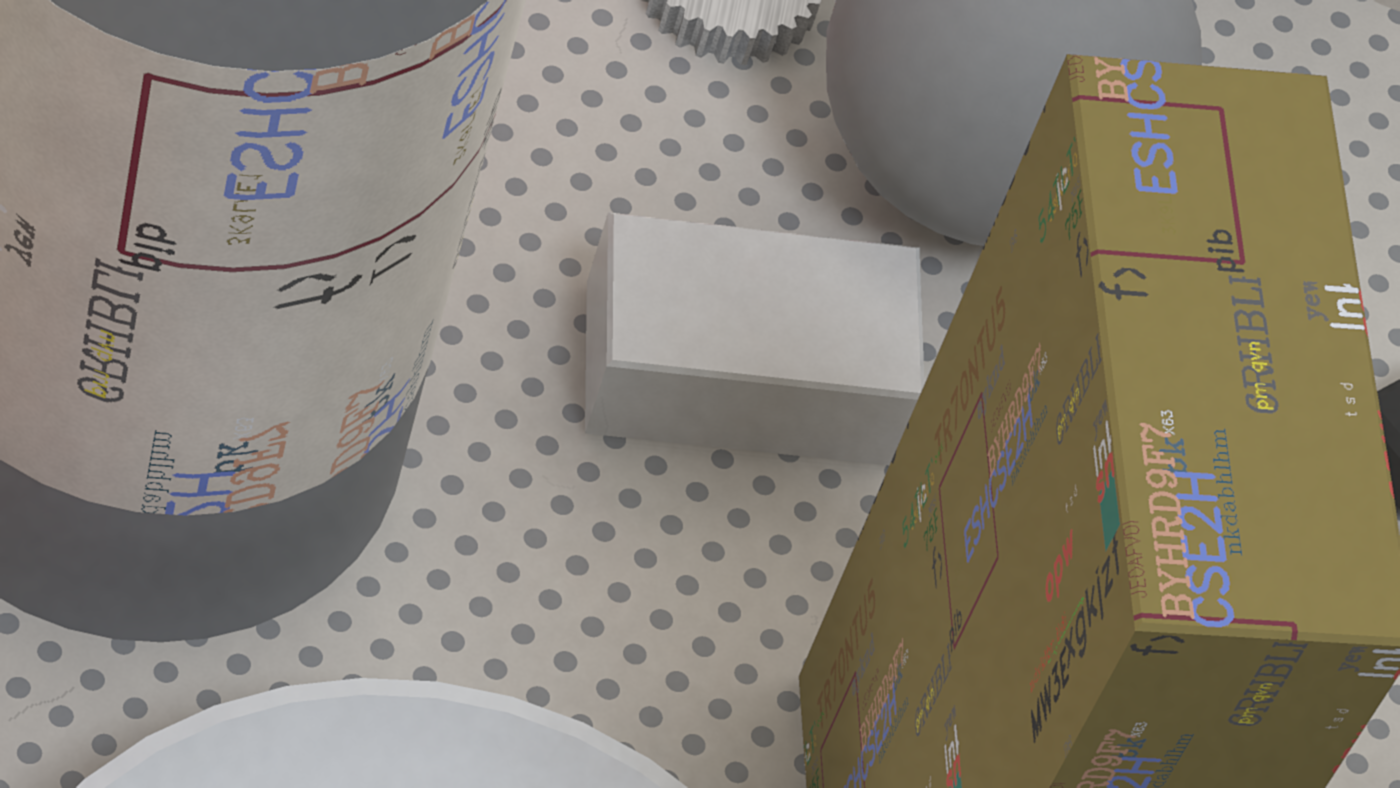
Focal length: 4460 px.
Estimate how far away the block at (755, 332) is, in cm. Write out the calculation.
Real span: about 3.8 cm
Edges: (743, 449), (766, 230)
Apparent span = sqrt((766 - 743)^2 + (449 - 230)^2) = 220 px
Distance = focal length * real span / apparent span = 4460 * 3.8 / 220 = 77.0 cm
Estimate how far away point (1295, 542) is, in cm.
57.1
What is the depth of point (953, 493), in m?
0.654
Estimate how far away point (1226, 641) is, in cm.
56.3
